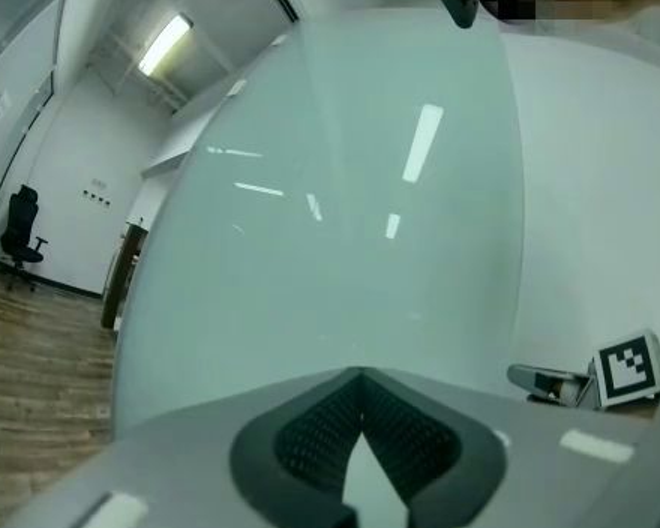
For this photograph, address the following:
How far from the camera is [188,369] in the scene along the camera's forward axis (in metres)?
0.417

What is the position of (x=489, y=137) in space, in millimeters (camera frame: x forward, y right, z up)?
(407, 366, 302)

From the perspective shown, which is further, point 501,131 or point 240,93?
point 240,93

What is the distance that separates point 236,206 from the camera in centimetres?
46.8

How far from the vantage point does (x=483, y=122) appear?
16.50 inches

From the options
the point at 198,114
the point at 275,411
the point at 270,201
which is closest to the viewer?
the point at 275,411

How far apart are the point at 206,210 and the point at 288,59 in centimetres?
62.4

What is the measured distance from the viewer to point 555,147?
351 mm

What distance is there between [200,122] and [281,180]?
2.137 metres

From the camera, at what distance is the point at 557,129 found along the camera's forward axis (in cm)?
35.4

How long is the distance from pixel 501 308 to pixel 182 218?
0.704 metres

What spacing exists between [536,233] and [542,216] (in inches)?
1.72

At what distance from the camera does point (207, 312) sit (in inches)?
16.90

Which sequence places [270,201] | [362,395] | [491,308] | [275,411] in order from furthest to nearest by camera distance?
1. [270,201]
2. [491,308]
3. [362,395]
4. [275,411]

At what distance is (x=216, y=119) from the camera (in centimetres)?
58.4

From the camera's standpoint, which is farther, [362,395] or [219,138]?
[219,138]

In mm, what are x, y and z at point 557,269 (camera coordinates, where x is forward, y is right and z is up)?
(311, 437, -13)

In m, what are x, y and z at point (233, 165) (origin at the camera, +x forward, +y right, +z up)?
(0.501, -0.233, 0.229)

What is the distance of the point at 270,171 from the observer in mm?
474

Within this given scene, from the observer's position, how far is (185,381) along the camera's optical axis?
1.356ft

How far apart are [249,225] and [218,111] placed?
44.3 centimetres

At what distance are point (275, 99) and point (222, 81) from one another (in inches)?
89.23

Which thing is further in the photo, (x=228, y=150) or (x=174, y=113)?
(x=174, y=113)
